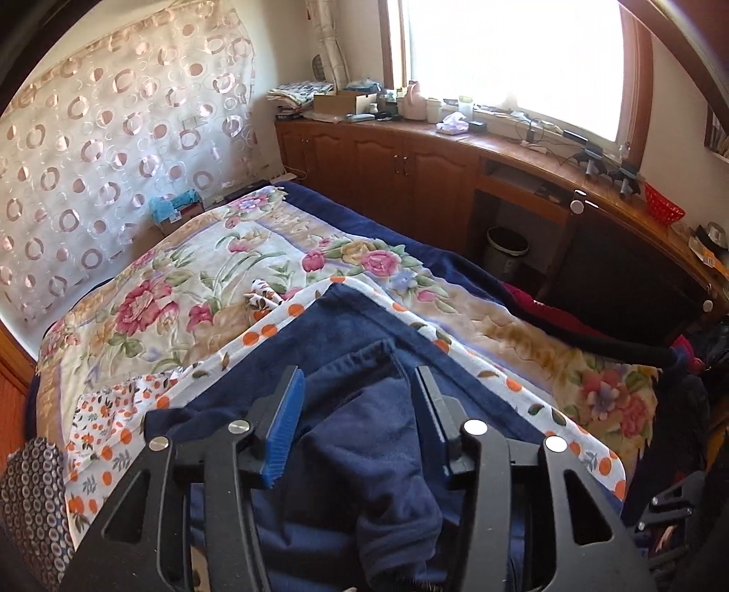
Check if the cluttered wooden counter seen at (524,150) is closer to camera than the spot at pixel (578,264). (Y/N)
N
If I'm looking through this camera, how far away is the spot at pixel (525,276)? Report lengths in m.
1.305m
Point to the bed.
(192,282)
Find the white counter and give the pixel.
no white counter visible
